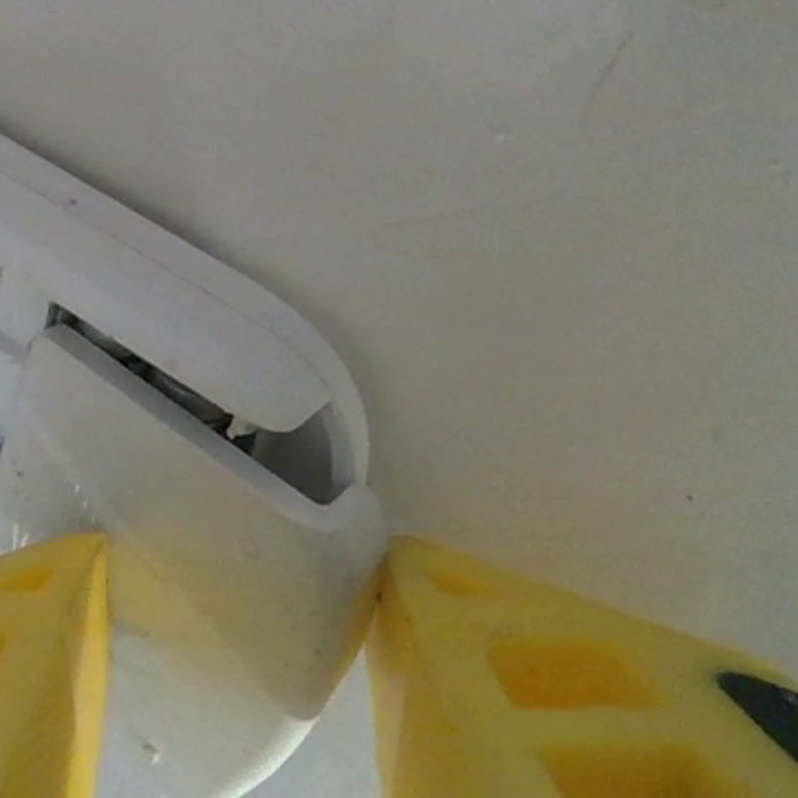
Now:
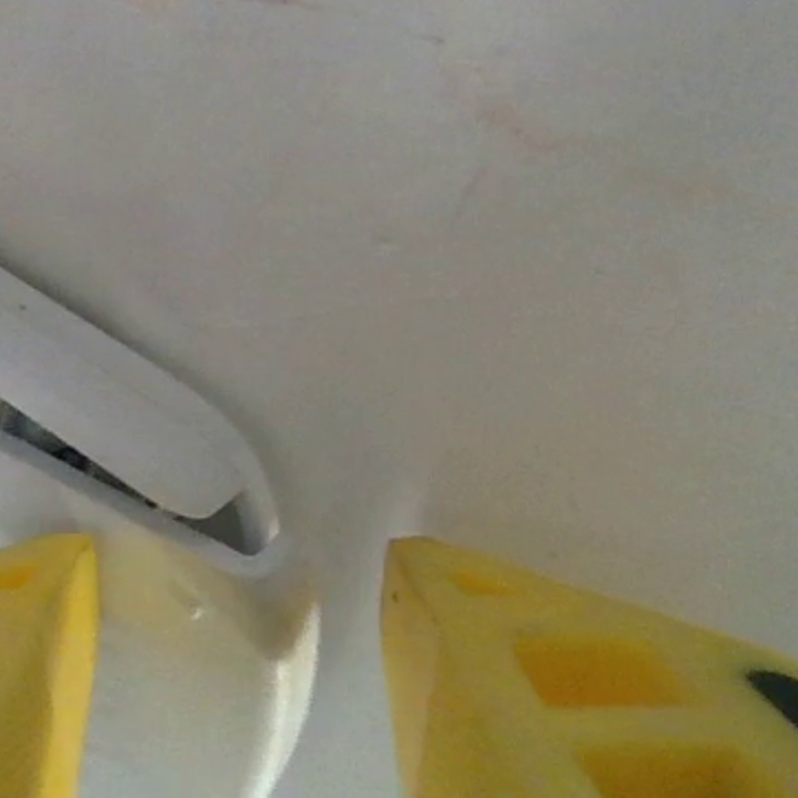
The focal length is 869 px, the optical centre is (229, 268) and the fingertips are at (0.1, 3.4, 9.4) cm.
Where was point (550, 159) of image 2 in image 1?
[716, 21]
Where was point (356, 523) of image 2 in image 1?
[454, 460]
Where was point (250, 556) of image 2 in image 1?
[322, 505]
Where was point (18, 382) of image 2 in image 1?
[72, 284]
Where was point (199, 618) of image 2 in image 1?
[256, 572]
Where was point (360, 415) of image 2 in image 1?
[464, 335]
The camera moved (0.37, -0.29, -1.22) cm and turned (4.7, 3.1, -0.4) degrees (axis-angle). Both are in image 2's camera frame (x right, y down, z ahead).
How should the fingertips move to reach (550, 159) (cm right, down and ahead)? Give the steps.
In image 1: (716, 21)
Lens distortion: small
Corrected for the turn = (716, 21) rotated by (-4.7, -3.1, 0.4) degrees = (649, 105)
Parallax in x = 649 - 550 = 99 px
Pixels from centre = 649 - 229 = 420 px
Depth = (focal length * move right - pixels from centre * move ahead) / parallax = (869 * 0.37 - 420 * (-1.22)) / 99 = (321.53 - (-512.4)) / 99 = 833.93 / 99 = 8.4 cm
Right of the camera = (x - centre x) * depth / focal length = (550 - 229) * 8.4 / 869 = 3.1 cm
Down from the camera = (y - centre y) * depth / focal length = (159 - 268) * 8.4 / 869 = -1.1 cm
From the fingertips = (right, down, depth) - fingertips = (3.1, -1.1, 8.4) - (0.1, 3.4, 9.4) = (3.0, -4.5, -1.0) cm
Would closing now pinch that exact spot? no
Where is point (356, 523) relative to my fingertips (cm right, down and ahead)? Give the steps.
In image 1: (454, 460)
Lens distortion: small
Corrected for the turn = (454, 460) rotated by (-4.7, -3.1, 0.4) degrees = (407, 535)
Parallax in x = 407 - 356 = 51 px
Pixels from centre = 407 - 229 = 178 px
Depth = (focal length * move right - pixels from centre * move ahead) / parallax = (869 * 0.37 - 178 * (-1.22)) / 51 = (321.53 - (-217.16)) / 51 = 538.69 / 51 = 10.6 cm
Right of the camera = (x - centre x) * depth / focal length = (356 - 229) * 10.6 / 869 = 1.5 cm
Down from the camera = (y - centre y) * depth / focal length = (523 - 268) * 10.6 / 869 = 3.1 cm
From the fingertips = (right, down, depth) - fingertips = (1.5, 3.1, 10.6) - (0.1, 3.4, 9.4) = (1.4, -0.3, 1.2) cm
Would closing now pinch that exact spot? maybe
